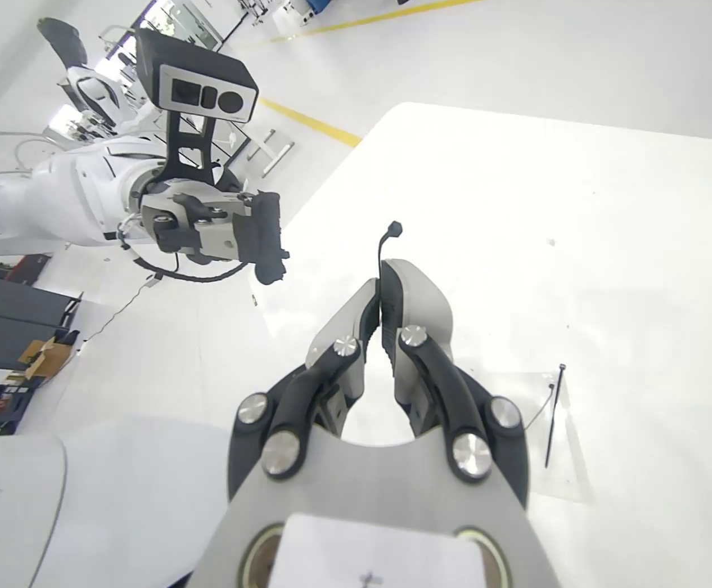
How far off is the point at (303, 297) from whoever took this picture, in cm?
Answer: 51.1cm
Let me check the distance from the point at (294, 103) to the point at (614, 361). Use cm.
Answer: 382.3cm
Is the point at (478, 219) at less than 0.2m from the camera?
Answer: No
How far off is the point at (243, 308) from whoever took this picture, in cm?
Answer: 197.5cm
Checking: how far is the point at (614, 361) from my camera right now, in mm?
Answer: 221mm
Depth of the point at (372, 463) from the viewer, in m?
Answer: 0.060m
